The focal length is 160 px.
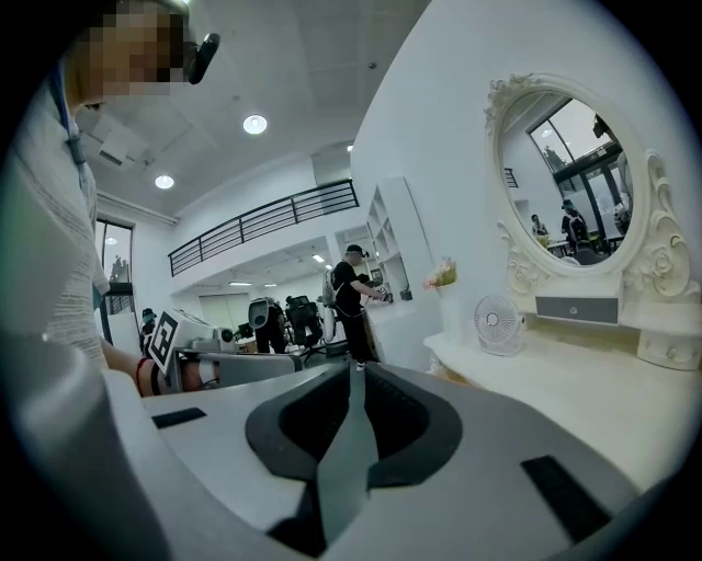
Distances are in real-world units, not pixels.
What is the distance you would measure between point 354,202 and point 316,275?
7.985ft

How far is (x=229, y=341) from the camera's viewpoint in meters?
0.179

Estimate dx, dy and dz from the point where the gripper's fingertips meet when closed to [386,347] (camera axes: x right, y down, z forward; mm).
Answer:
(285, 510, 1207)

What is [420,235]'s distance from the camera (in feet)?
4.247

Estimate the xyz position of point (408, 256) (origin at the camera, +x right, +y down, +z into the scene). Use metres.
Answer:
(0.447, -0.192, 1.294)

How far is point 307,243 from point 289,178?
1.989m

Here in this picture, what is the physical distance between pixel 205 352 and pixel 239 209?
5.018 m

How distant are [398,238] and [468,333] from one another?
0.934 metres

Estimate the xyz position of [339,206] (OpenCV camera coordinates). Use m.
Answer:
(-0.334, -1.799, 3.799)

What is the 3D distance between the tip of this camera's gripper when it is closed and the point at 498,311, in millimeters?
509

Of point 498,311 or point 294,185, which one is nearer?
point 498,311

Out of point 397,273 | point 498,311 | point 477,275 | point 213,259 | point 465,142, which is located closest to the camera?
point 498,311

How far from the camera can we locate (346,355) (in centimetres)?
262.6

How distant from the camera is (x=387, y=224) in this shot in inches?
57.36

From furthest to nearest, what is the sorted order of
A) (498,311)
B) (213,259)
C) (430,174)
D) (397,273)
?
(213,259) > (397,273) > (430,174) > (498,311)

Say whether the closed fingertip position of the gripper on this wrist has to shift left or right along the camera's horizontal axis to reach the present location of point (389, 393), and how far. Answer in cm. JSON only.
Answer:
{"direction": "right", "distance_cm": 2.6}

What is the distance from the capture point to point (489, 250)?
64.9cm

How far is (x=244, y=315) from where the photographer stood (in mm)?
4585

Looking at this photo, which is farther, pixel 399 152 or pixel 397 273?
pixel 397 273

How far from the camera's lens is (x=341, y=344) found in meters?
2.712

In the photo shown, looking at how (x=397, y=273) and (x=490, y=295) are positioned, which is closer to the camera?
(x=490, y=295)

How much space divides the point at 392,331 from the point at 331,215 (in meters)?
3.104

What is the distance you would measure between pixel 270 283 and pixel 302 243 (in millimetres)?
1930

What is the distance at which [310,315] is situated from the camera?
102.59 inches

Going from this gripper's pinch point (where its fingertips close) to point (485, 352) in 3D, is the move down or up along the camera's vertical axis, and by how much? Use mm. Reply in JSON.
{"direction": "down", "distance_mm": 181}

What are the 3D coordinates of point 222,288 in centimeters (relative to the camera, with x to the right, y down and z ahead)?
(-414.1, 25.4, 442.9)

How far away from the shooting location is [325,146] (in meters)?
3.774
